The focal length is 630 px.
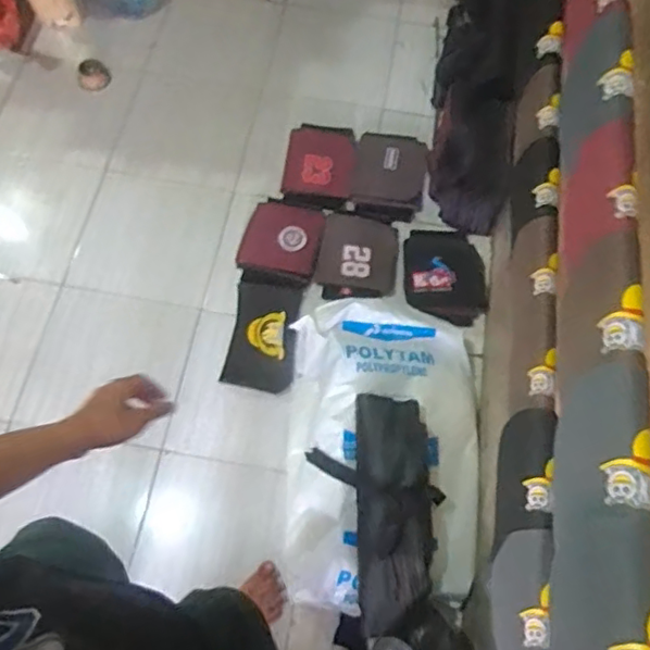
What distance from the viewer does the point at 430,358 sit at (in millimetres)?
1609

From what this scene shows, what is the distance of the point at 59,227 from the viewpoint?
2070 millimetres

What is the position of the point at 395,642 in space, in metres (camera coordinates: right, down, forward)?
(0.137, 0.622, 1.239)

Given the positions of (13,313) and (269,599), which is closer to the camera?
(269,599)

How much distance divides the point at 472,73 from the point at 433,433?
3.693 ft

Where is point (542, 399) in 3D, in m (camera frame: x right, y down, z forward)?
(0.298, 0.102, 0.865)

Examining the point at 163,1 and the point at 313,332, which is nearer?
the point at 313,332

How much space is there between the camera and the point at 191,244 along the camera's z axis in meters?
1.91

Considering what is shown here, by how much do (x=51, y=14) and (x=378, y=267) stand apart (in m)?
1.39

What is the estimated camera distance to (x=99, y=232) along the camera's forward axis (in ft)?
6.54

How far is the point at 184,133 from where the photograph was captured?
6.821 ft

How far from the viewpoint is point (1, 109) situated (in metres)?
2.11

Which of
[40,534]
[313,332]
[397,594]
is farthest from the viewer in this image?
[313,332]

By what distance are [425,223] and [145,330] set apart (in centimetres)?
87.4

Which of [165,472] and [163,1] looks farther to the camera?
[163,1]

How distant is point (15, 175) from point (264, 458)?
4.409 ft

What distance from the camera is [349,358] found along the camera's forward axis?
1589mm

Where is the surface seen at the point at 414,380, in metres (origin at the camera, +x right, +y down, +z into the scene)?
(0.224, 0.140, 1.584)

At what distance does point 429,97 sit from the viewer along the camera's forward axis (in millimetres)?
2076

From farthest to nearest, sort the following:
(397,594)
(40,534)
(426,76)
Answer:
(426,76), (397,594), (40,534)

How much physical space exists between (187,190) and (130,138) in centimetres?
29.9

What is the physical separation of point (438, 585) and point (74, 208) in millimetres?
1600

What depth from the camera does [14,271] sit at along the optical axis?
2004mm
